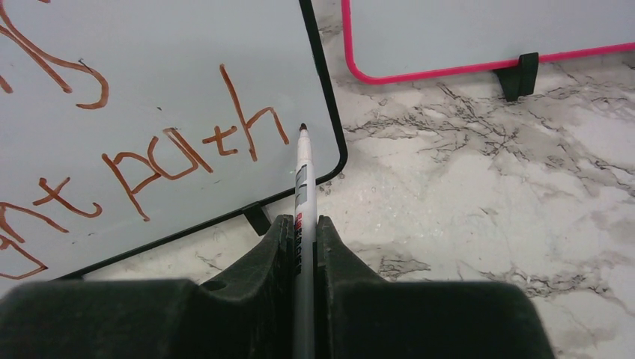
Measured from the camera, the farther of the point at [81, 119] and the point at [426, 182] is the point at [426, 182].
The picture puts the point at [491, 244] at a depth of 25.7 centimeters.
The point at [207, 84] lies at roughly 16.8 centimeters from the camera.
